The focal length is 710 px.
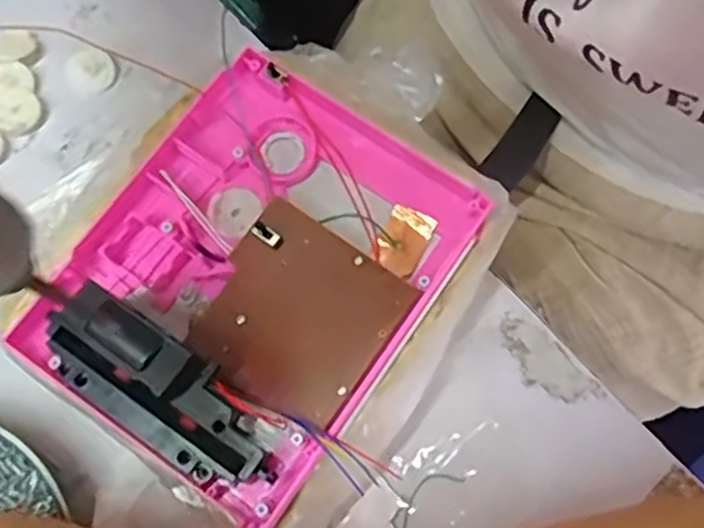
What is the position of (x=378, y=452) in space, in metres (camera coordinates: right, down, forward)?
(0.011, 0.077, 0.289)

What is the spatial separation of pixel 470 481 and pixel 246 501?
0.324 ft

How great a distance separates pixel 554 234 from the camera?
40.5cm

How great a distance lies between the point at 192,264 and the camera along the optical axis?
305 mm

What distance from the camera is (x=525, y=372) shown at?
12.72 inches

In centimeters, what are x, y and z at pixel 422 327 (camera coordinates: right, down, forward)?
(2.9, 2.6, 28.9)

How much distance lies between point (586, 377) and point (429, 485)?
0.285ft

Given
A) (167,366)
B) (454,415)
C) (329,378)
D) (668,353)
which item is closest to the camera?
(167,366)

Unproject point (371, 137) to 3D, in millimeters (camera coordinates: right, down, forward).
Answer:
(9, -58, 322)

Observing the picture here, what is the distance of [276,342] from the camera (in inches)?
11.44

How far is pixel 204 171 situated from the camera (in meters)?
0.314

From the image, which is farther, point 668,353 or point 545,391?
point 668,353

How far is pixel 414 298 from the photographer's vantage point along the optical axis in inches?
11.49

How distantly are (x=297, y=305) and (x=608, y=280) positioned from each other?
19.0cm

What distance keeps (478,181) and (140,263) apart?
0.151 meters

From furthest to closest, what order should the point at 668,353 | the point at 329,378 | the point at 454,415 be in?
the point at 668,353 > the point at 454,415 > the point at 329,378

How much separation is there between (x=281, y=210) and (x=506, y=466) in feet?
0.492

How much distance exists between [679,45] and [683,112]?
0.100 ft

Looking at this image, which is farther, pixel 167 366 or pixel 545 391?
pixel 545 391

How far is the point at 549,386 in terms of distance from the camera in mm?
320

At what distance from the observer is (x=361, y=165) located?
0.318m

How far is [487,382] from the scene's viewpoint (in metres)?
0.323

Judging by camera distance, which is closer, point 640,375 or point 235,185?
point 235,185
